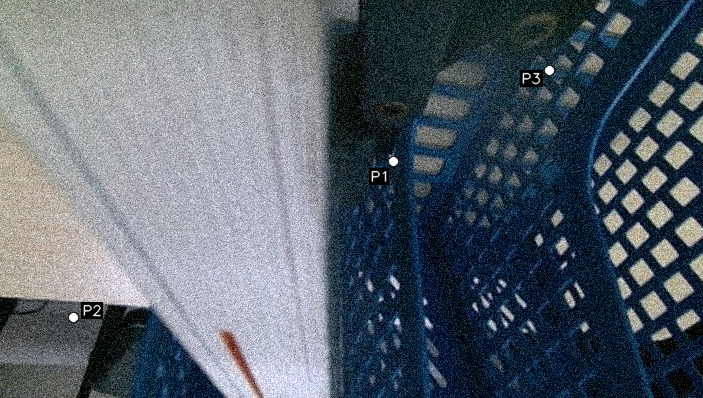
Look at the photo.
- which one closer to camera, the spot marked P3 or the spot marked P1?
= spot marked P1
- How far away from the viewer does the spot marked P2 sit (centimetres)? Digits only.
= 130.5
